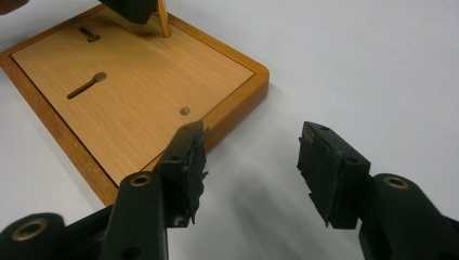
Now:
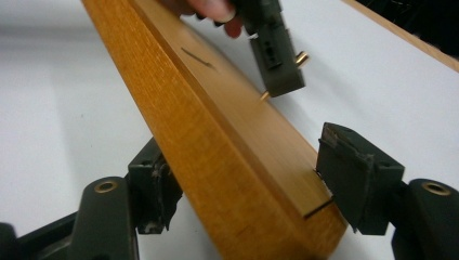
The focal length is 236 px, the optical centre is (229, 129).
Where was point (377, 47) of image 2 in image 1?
out of view
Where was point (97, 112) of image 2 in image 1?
[13, 111]
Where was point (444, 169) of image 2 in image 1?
[358, 48]
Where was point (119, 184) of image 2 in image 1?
on the gripper
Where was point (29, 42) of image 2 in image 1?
out of view
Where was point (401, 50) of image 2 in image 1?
out of view
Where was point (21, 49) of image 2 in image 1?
out of view
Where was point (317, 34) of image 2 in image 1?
out of view
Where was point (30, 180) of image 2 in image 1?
out of view
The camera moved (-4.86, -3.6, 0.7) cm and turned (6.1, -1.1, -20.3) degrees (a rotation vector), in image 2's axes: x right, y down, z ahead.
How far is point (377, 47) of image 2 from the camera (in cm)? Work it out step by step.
Match in image 1: out of view, so can't triangulate
Depth ≈ 30.0 cm
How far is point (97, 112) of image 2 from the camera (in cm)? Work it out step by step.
Match in image 1: (13, 111)
Lens distortion: small
Without the rotation = (13, 111) rotated by (-6.1, 1.1, 20.3) degrees = (40, 65)
Disparity in x = 40 - 97 = -57 px
Pixels from centre = 40 - 229 = -189 px
Depth = (focal length * move right - pixels from centre * move ahead) / disparity = (236 * (-4.86) - (-189) * 0.7) / (-57) = (-1146.96 - (-132.3)) / (-57) = -1014.66 / (-57) = 17.8 cm
